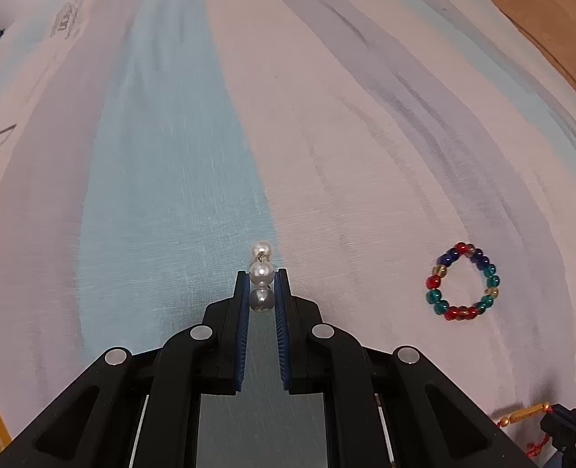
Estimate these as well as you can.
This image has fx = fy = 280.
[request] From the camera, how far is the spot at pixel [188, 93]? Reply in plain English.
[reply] In camera coordinates, the spot at pixel [188, 93] has a depth of 24.7 cm.
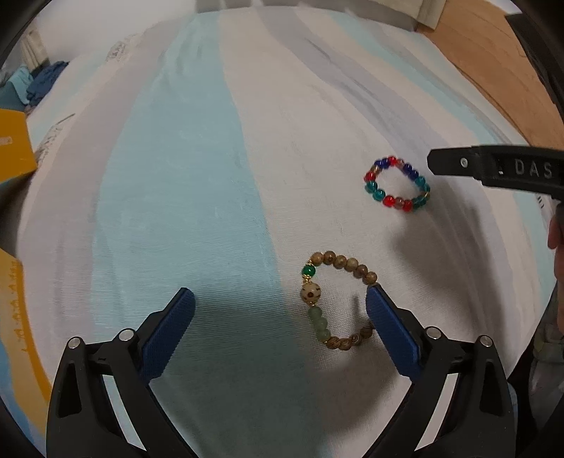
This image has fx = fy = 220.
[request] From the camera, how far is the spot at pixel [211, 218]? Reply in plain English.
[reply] In camera coordinates, the spot at pixel [211, 218] has a depth of 14.6 cm.
